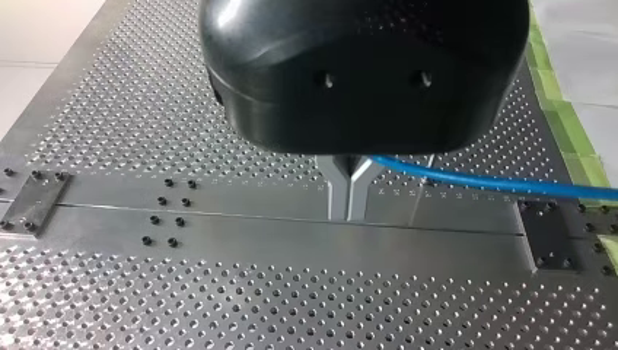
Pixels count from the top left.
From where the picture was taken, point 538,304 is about 47.6 centimetres away.
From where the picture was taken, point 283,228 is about 53.4 centimetres away.
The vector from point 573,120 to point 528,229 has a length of 24.6 centimetres.
